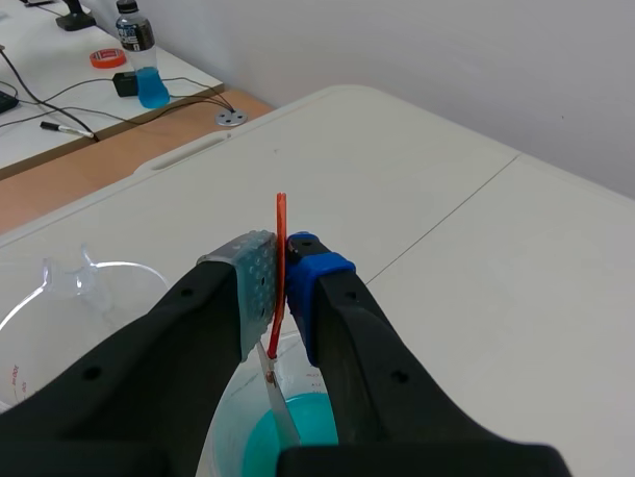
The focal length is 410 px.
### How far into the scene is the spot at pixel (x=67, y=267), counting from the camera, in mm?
350 mm

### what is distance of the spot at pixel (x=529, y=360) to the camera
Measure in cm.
29.7 cm

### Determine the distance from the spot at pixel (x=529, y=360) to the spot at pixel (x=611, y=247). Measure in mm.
164 mm

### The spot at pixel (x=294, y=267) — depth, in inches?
4.6 in

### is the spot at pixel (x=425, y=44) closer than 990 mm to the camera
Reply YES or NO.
YES

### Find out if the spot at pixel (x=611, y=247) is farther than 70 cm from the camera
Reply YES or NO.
NO

